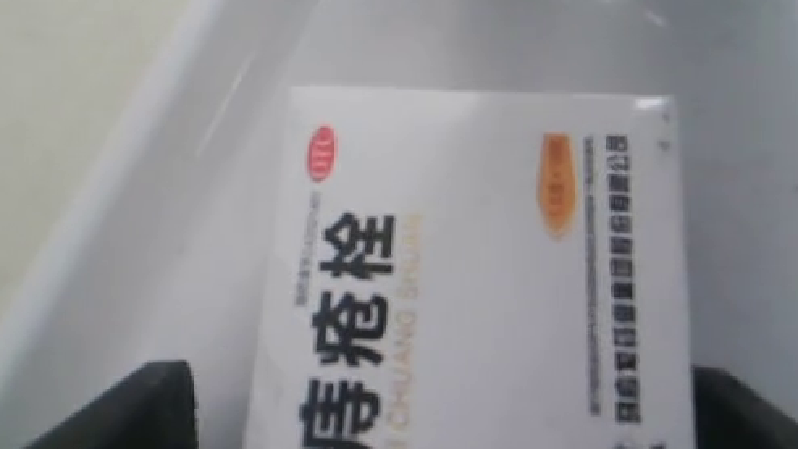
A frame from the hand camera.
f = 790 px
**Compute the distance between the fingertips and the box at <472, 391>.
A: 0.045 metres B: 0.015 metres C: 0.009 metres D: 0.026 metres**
D

